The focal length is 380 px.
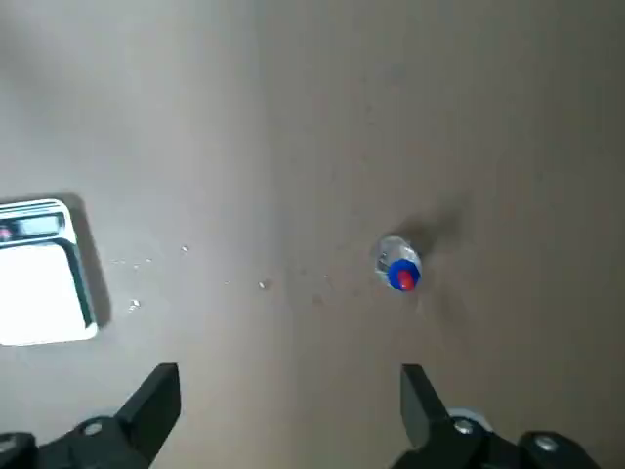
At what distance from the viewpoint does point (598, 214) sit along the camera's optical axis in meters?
0.506

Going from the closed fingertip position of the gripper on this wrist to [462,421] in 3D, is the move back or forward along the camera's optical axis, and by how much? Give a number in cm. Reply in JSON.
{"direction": "back", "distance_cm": 6.0}

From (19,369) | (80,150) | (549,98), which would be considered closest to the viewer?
(549,98)

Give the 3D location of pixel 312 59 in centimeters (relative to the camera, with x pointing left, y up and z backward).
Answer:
(0.2, 22.6, -48.0)

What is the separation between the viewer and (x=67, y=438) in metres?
0.094

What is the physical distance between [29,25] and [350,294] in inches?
21.62

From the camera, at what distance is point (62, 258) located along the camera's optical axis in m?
0.513

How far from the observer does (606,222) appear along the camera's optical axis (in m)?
0.507

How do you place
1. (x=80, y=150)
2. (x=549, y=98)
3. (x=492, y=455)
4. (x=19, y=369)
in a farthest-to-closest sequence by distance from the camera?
(x=19, y=369), (x=80, y=150), (x=549, y=98), (x=492, y=455)

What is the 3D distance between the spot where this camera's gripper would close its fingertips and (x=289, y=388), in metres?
0.455

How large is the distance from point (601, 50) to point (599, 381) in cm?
45.8

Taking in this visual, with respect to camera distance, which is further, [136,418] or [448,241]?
[448,241]

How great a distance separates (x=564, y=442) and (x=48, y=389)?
718mm

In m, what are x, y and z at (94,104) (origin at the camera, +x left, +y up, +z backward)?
(0.293, 0.176, -0.500)

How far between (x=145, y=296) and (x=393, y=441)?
43.9 cm

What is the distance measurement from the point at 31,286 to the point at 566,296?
0.750m

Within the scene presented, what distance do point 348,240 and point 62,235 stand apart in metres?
0.393

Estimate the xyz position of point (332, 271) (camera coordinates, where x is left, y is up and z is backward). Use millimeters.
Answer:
(-26, -49, -535)

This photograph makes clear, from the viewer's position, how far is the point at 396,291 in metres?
0.538

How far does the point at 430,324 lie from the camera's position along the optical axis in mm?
546

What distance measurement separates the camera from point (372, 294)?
0.540 metres

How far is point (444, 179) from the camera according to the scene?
50.4cm

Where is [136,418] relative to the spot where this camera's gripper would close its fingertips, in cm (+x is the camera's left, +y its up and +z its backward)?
(4.2, 0.2, 4.8)

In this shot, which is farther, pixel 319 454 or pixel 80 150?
pixel 319 454

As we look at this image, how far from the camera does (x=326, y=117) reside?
0.494 m

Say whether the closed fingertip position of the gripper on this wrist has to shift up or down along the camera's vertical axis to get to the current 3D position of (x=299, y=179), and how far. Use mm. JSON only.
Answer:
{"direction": "up", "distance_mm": 131}

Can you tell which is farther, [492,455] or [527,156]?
[527,156]
